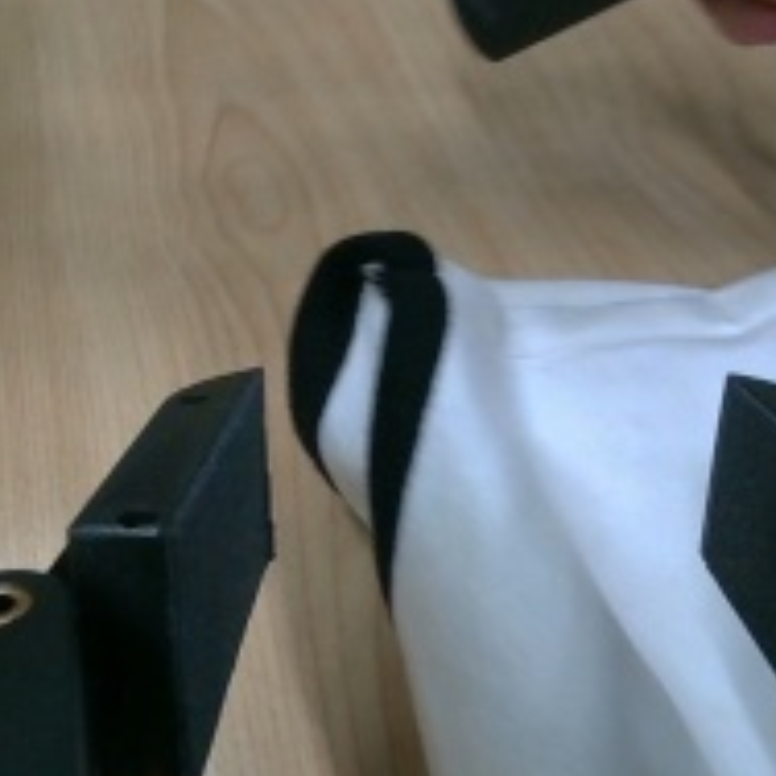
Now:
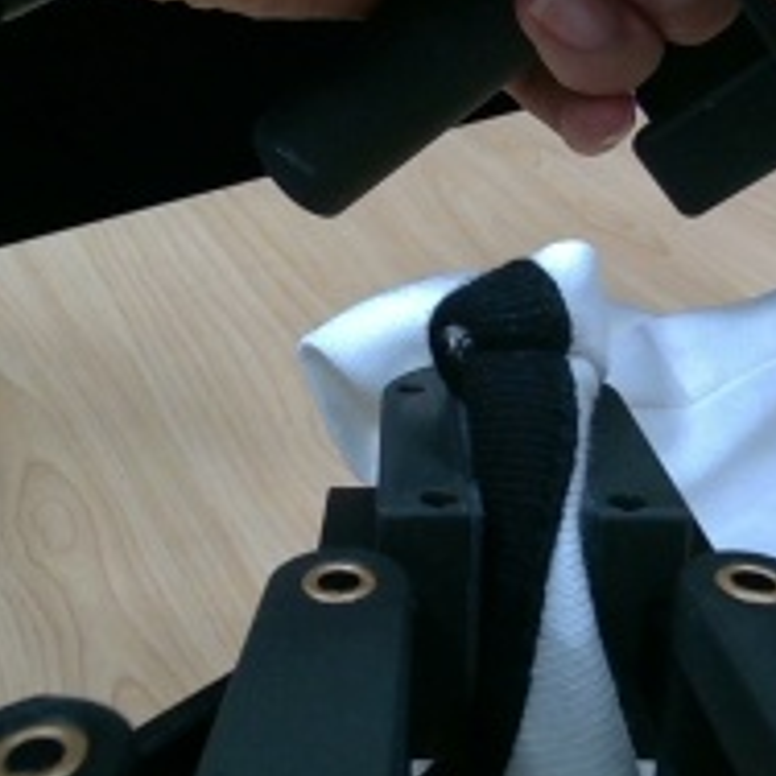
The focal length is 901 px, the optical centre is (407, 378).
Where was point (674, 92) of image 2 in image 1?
moved
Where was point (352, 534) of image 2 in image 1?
on the gripper
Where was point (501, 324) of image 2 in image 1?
moved
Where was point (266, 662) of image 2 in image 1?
on the gripper
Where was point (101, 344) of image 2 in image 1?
out of view
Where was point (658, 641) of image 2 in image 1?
on the gripper
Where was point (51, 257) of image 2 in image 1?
out of view
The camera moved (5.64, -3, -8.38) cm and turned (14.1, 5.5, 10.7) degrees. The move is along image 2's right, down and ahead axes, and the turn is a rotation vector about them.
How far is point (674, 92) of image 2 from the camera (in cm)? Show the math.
In image 1: it moved, so can't triangulate
Depth ~ 14.3 cm
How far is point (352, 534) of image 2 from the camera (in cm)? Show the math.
In image 1: it moves with the camera, so can't triangulate
Depth ~ 8.6 cm
